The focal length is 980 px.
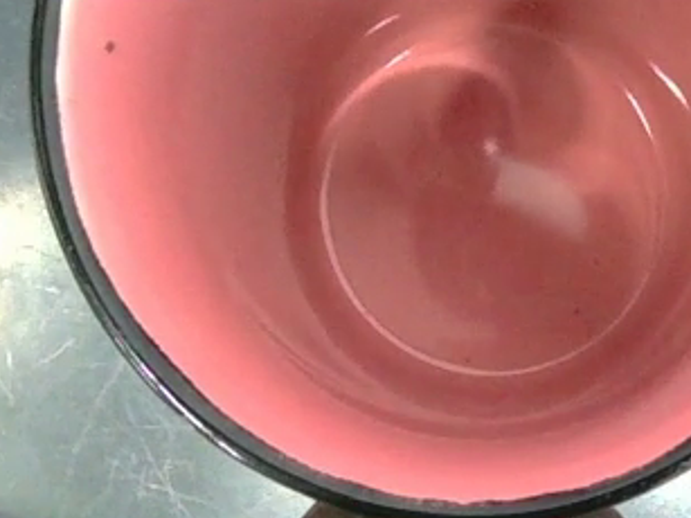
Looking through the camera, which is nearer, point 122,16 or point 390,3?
point 122,16

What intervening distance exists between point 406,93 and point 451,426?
0.052 m

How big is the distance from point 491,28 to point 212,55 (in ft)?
0.143

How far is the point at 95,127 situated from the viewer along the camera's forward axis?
0.105 metres

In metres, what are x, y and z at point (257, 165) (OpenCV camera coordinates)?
(-0.011, -0.012, 0.135)

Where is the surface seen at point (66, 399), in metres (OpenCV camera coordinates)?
(-0.071, 0.037, 0.264)

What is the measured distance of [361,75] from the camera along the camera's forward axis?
5.82 inches

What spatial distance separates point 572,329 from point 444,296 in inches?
0.78

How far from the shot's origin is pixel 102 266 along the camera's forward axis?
100mm

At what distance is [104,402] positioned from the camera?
262 millimetres

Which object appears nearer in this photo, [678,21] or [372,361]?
[678,21]

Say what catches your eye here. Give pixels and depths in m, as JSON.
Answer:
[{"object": "pink mug", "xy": [471, 143], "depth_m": 0.148}]

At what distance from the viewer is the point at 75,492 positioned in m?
0.269

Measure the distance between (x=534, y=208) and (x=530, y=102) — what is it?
0.016 metres

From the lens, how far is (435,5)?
141 mm

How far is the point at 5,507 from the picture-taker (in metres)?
0.273

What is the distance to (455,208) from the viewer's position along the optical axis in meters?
0.148
